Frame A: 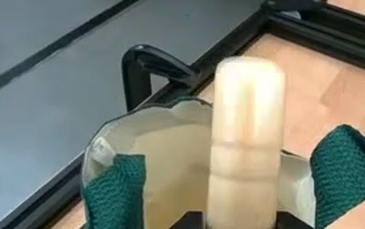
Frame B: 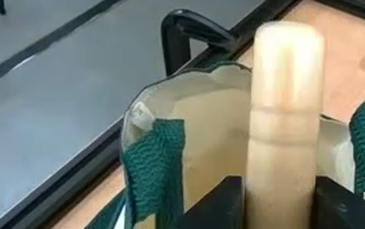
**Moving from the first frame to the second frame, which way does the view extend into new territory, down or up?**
down

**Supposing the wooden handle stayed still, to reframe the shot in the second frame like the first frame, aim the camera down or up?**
up

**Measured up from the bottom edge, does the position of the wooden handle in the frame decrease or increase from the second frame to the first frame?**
decrease

